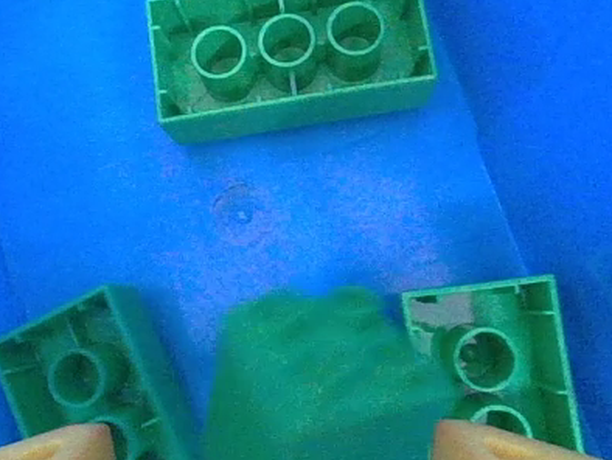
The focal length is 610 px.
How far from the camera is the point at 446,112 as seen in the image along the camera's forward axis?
0.517 feet

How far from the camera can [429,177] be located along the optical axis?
156 millimetres

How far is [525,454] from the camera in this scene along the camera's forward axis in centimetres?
7.9

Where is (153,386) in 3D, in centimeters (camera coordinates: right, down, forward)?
(-3.4, 3.4, 13.1)

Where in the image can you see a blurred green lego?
[316, 431]

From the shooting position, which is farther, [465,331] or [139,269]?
[139,269]

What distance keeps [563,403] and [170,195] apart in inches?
4.09

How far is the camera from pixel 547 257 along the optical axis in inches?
5.58

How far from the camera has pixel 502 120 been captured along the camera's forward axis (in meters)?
0.143

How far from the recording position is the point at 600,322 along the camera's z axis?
0.131 m

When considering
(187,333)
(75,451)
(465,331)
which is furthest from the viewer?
(187,333)

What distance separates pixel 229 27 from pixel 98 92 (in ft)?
0.136

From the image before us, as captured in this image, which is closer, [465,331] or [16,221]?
[465,331]

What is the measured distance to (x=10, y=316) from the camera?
148 millimetres

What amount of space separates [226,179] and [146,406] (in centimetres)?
6.0

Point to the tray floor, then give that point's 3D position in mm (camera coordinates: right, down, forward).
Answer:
[38,118], at (-74, -31, 162)

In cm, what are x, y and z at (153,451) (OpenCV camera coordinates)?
(-3.4, 4.9, 13.1)

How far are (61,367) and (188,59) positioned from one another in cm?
7.9

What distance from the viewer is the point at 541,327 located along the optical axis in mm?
134
